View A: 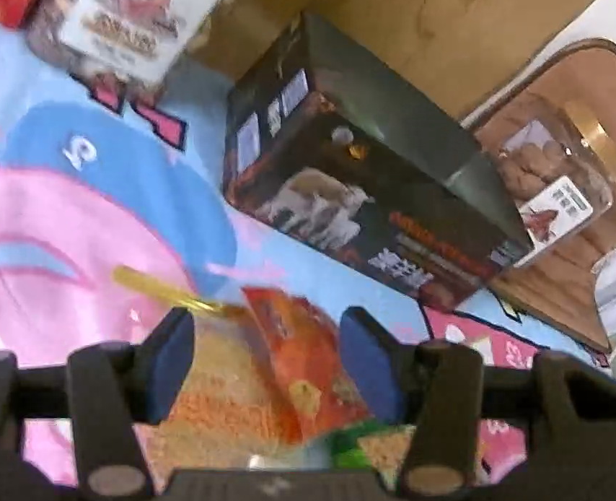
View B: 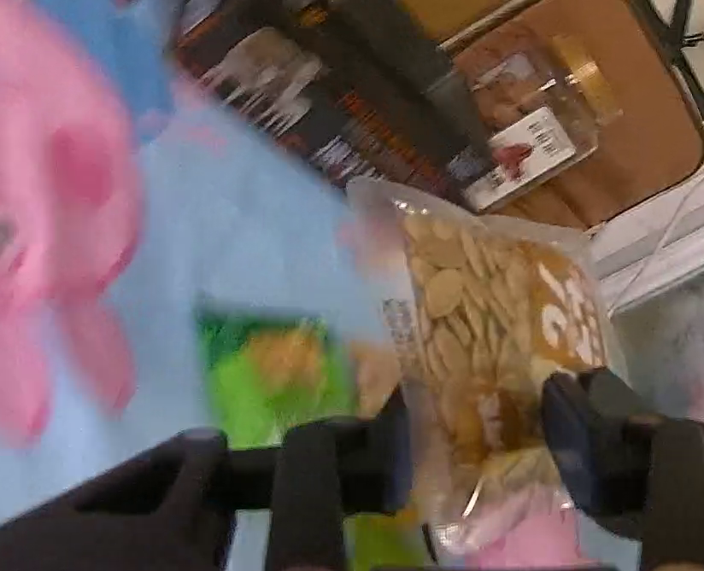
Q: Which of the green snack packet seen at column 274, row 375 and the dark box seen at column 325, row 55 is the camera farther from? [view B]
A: Farther: the dark box
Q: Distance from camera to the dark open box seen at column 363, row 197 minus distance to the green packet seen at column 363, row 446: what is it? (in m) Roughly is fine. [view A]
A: About 0.06 m.
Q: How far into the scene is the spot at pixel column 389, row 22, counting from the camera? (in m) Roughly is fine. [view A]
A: Its depth is about 0.41 m.
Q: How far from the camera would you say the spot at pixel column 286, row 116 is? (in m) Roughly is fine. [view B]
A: It's 0.33 m away.
